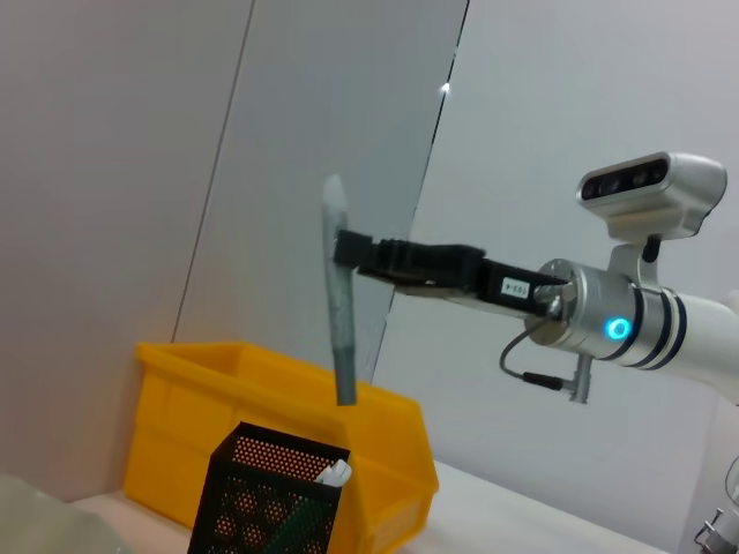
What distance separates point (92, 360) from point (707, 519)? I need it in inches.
Approximately 79.9 in.
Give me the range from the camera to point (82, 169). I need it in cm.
Approximately 45.6 cm.
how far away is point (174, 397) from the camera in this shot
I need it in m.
Approximately 0.524 m.
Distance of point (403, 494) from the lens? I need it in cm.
Approximately 57.1 cm.
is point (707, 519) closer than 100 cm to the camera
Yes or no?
No.
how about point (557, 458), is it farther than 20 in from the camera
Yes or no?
Yes.
